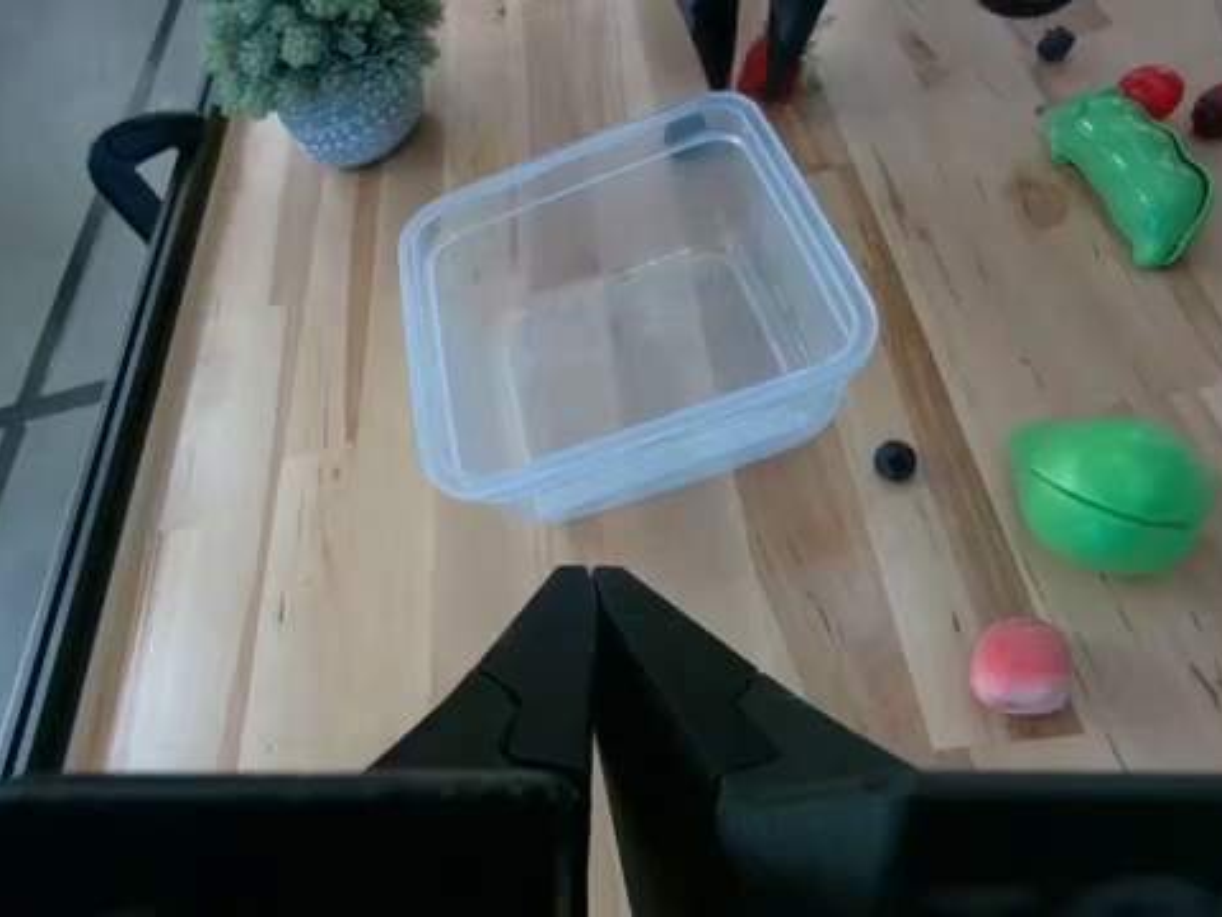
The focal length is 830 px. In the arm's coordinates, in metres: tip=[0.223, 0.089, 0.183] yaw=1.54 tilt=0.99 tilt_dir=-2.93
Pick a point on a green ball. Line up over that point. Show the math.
Green ball: at (1113, 480)
Spot straight below the gripper: (770, 851)
Offset right in the picture ≈ 0.118 m
Offset up in the picture ≈ 0.088 m
Picture right, in the arm's axes = (cos(yaw), sin(yaw)) = (cos(1.54), sin(1.54)) = (0.031, 1.000)
Picture up, in the arm's axes = (-sin(yaw), cos(yaw)) = (-1.000, 0.031)
Move = offset right × picture right + offset up × picture up = 0.118 × (0.031, 1.000) + 0.088 × (-1.000, 0.031) = (-0.084, 0.121) m
Goal = tip + move = (0.223, 0.089) + (-0.084, 0.121) = (0.139, 0.210) m
Distance to move = √((-0.084)² + 0.121²) = 0.147 m
Lined up to begin with (within 0.02 m)? 0.147 ≥ 0.02, so no
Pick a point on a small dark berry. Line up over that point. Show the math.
Small dark berry: at (892, 459)
Spot straight below the gripper: (770, 851)
Offset right in the picture ≈ 0.066 m
Offset up in the picture ≈ 0.129 m
Picture right, in the arm's axes = (cos(yaw), sin(yaw)) = (cos(1.54), sin(1.54)) = (0.031, 1.000)
Picture up, in the arm's axes = (-sin(yaw), cos(yaw)) = (-1.000, 0.031)
Move = offset right × picture right + offset up × picture up = 0.066 × (0.031, 1.000) + 0.129 × (-1.000, 0.031) = (-0.127, 0.070) m
Goal = tip + move = (0.223, 0.089) + (-0.127, 0.070) = (0.096, 0.159) m
Distance to move = √((-0.127)² + 0.070²) = 0.145 m
Lined up to begin with (within 0.02 m)? 0.145 ≥ 0.02, so no
